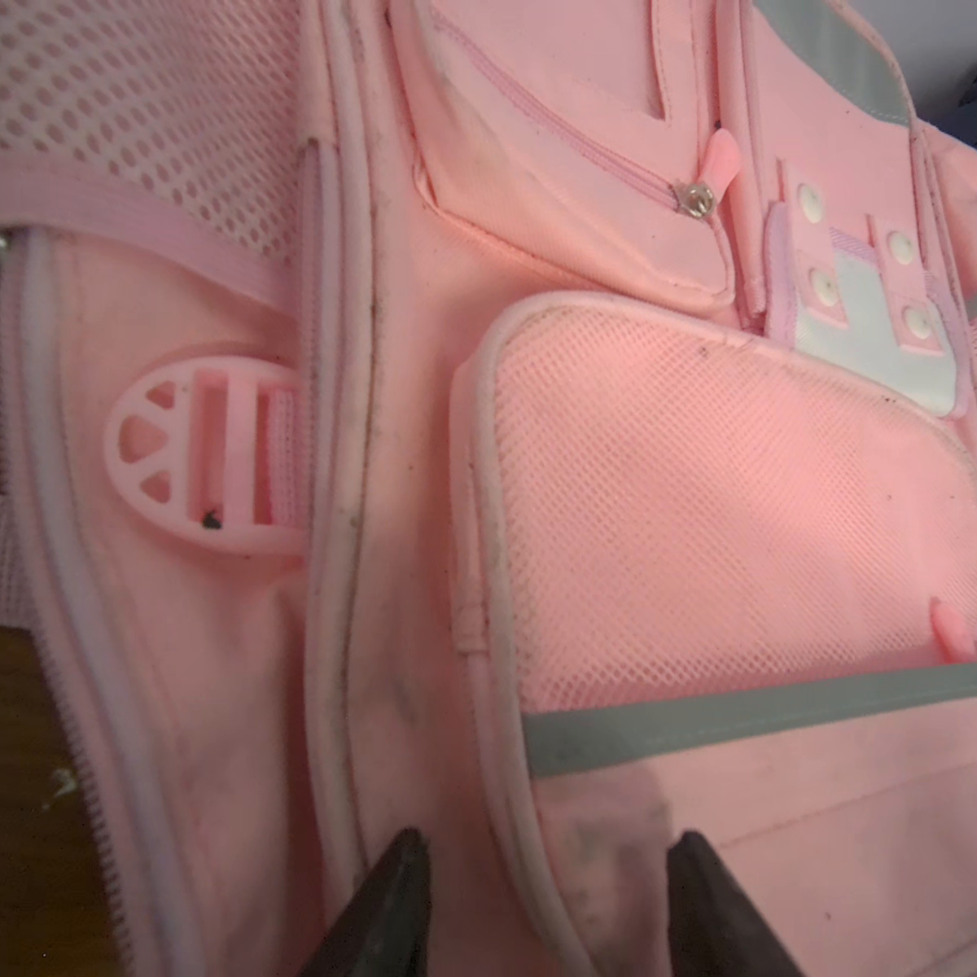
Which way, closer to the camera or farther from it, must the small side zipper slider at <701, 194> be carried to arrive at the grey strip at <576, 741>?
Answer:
Closer
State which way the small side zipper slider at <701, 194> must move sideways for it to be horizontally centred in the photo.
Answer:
Left
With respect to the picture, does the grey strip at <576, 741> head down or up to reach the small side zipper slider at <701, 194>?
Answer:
Up
